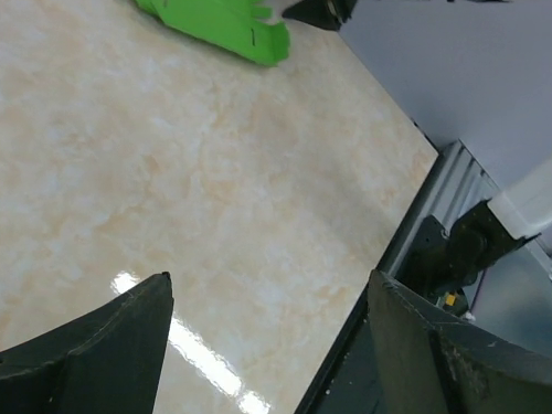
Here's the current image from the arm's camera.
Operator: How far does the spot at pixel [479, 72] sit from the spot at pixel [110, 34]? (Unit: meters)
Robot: 0.56 meters
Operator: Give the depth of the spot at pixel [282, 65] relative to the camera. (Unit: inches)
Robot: 24 inches
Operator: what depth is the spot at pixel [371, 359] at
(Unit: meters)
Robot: 0.49 meters
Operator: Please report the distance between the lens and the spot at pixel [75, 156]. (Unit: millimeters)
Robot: 398 millimeters
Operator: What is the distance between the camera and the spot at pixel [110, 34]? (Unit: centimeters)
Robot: 47 centimeters
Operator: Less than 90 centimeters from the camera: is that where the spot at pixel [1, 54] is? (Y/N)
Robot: Y
